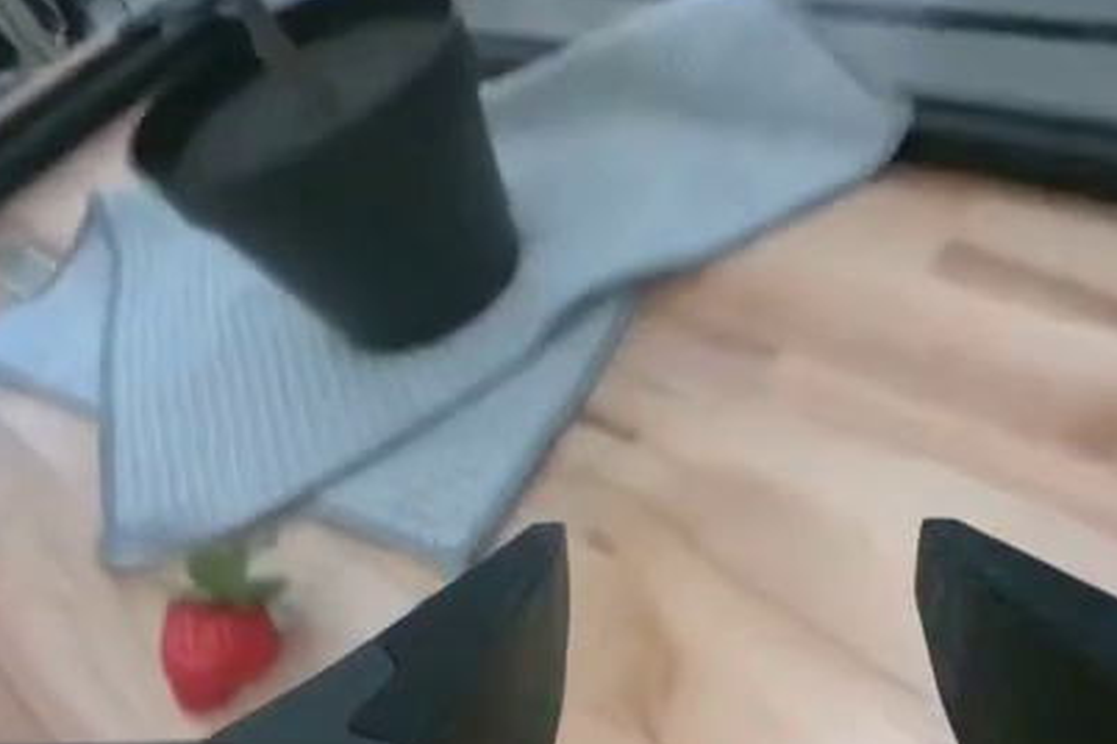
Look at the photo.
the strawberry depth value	10.1 in
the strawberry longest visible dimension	1.8 in
